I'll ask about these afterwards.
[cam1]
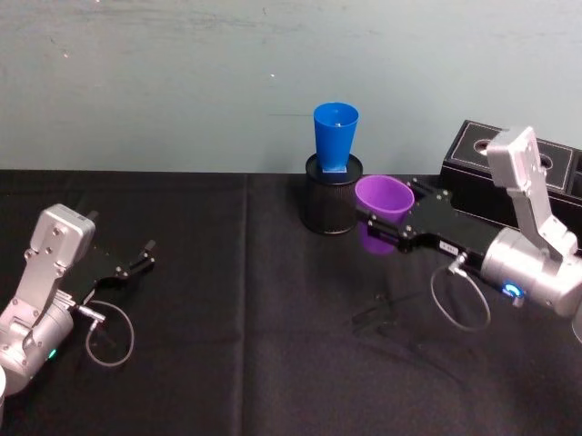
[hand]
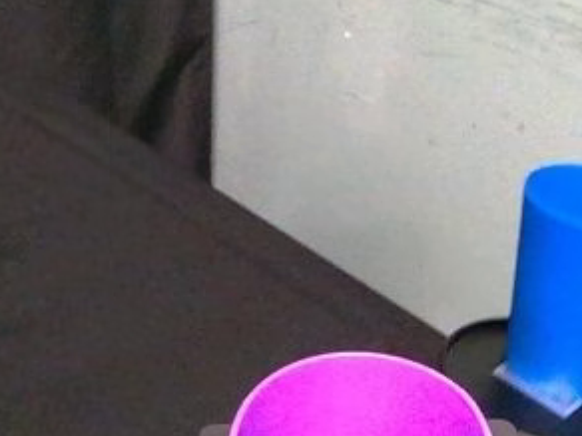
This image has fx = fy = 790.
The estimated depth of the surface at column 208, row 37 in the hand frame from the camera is 1049 millimeters.
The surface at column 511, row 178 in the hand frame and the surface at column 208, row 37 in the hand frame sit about 480 millimeters from each other.
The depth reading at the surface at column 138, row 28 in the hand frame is 966 millimeters.
